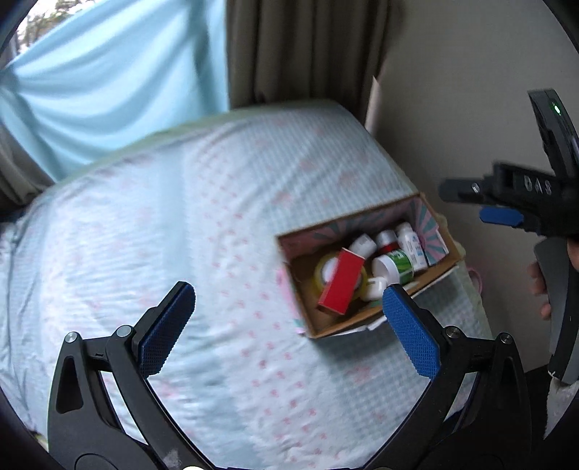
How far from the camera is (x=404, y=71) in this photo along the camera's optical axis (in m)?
0.563

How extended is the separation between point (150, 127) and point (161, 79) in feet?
0.781

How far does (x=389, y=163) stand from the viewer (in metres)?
0.571

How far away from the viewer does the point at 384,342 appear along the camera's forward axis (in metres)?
0.346

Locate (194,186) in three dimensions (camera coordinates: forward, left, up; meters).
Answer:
(0.526, 0.239, 0.094)

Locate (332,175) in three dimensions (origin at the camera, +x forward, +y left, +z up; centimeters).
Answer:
(55.0, -10.8, 12.1)

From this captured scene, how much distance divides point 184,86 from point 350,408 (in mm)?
1139

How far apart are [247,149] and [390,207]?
1.336ft

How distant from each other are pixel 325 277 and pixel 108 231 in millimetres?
547

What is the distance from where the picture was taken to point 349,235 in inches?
17.11

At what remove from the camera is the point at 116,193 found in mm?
507

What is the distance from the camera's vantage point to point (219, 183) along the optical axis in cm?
53.1

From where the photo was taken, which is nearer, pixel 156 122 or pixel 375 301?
pixel 375 301

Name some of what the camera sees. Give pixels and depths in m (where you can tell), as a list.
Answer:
- green-labelled white bottle (395, 265): 0.361 m
- red carton (342, 286): 0.325 m
- open cardboard box (439, 267)

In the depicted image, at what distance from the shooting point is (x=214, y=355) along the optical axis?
337 mm

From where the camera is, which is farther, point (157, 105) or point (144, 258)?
point (157, 105)

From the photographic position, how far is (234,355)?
1.112 feet

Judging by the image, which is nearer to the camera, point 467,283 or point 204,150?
point 467,283
